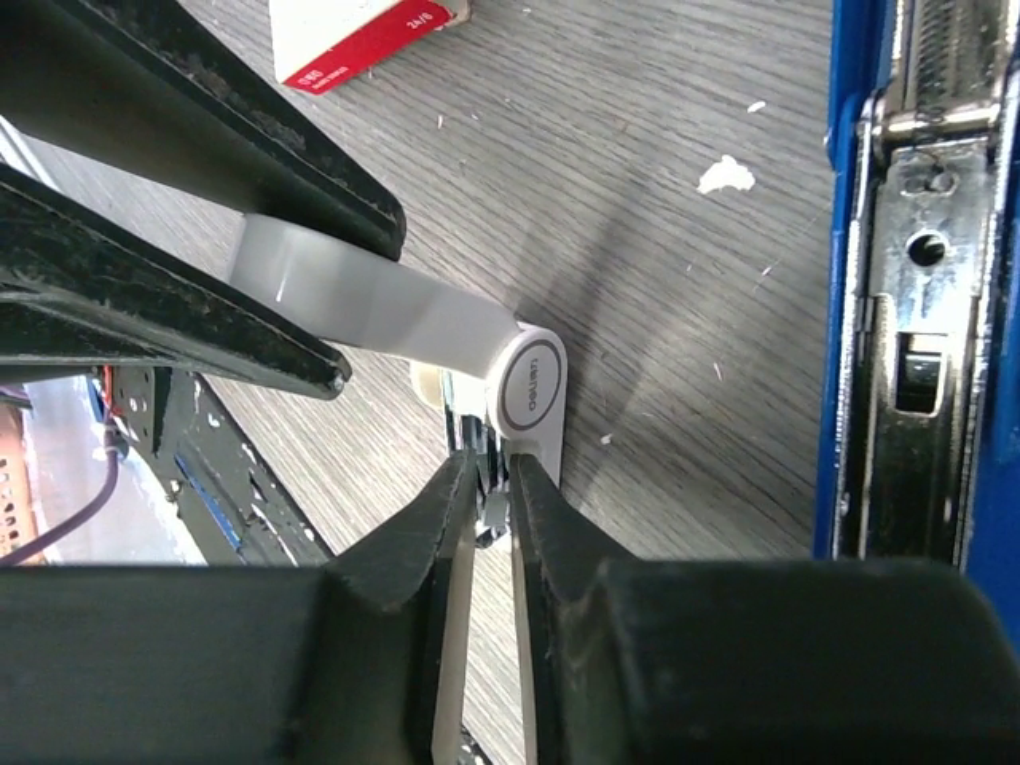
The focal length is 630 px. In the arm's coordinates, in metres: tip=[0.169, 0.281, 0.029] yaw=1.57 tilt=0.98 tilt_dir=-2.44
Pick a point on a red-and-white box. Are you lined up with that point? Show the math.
Red-and-white box: at (368, 32)
Spot straight below the gripper: (492, 464)
Gap right in the image ~ -0.042 m
Gap up in the image ~ 0.106 m
Image right, in the arm's axes = (cos(yaw), sin(yaw)) = (cos(1.57), sin(1.57)) = (0.001, 1.000)
Image up, in the arm's axes = (-sin(yaw), cos(yaw)) = (-1.000, 0.001)
Move = gap right * image right + gap up * image up = -0.042 * (0.001, 1.000) + 0.106 * (-1.000, 0.001) = (-0.106, -0.042) m
New position = tip + move = (0.169, 0.281) + (-0.106, -0.042) = (0.063, 0.239) m
Length of the move = sqrt((-0.106)**2 + (-0.042)**2) = 0.114 m
Lined up (within 0.02 m)? 0.114 >= 0.02, so no
